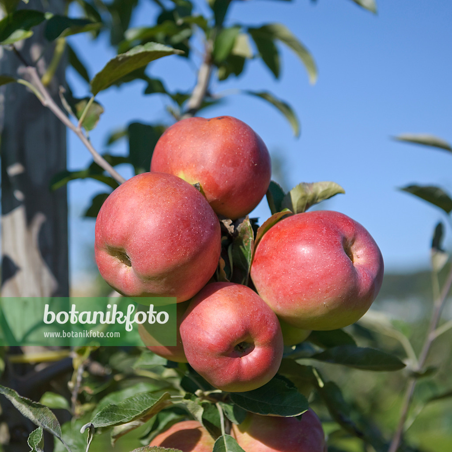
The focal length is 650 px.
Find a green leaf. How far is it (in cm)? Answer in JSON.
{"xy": [360, 358], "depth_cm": 43.6}
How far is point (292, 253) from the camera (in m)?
0.38
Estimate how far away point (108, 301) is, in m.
0.55
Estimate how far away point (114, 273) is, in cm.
37.0
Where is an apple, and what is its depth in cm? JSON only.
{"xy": [318, 270], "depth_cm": 36.8}
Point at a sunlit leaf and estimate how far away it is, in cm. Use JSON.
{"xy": [129, 64], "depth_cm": 44.6}
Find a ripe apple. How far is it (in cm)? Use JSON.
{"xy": [156, 238], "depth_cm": 35.3}
